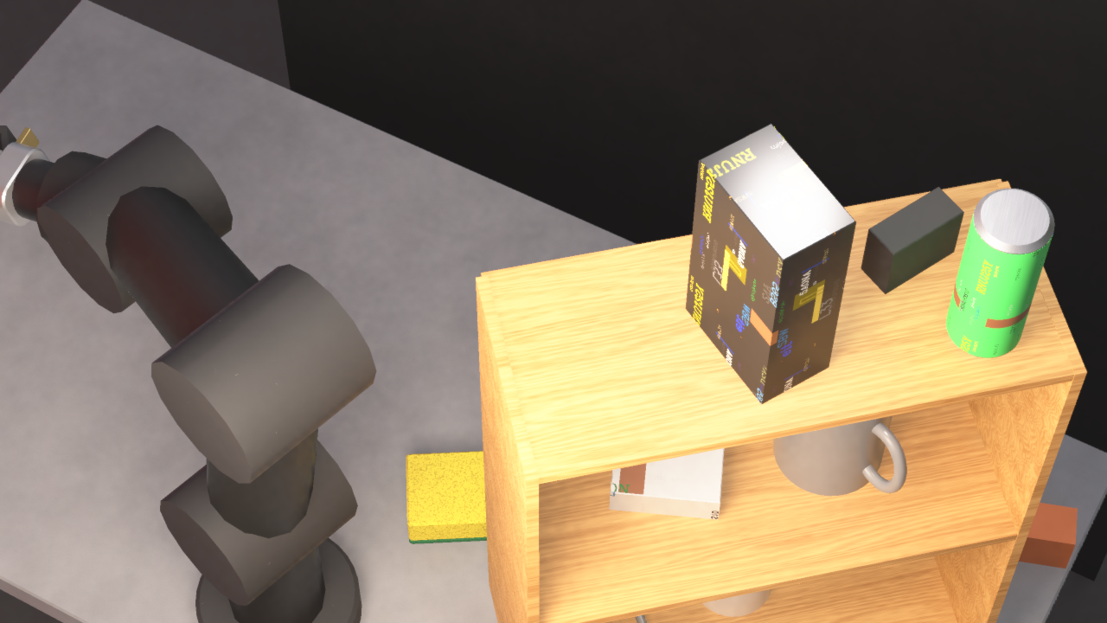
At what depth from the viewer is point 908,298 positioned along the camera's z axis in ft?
5.41

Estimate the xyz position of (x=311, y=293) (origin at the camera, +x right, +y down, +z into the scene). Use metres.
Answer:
(-0.169, -0.012, 1.626)

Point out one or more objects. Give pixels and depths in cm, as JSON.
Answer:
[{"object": "box", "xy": [767, 262], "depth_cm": 147.9}]

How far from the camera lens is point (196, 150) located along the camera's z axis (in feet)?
7.61

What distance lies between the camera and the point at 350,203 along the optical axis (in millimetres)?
2284

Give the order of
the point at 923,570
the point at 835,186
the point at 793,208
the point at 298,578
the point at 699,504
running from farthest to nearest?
the point at 835,186, the point at 923,570, the point at 298,578, the point at 699,504, the point at 793,208

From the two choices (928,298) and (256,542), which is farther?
(256,542)

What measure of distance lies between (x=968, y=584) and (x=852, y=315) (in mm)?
424

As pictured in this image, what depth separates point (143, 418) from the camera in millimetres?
2147

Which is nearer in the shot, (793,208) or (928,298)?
(793,208)

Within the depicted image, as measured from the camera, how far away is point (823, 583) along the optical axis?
2.05 m

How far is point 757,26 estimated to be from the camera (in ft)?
8.07

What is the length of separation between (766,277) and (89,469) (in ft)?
2.81

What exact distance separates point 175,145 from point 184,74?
49.9 centimetres

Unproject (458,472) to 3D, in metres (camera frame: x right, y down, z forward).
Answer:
(-0.084, 0.143, 2.075)

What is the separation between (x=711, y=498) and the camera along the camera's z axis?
1794 mm

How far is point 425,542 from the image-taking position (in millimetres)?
2074

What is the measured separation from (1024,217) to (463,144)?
4.806 feet
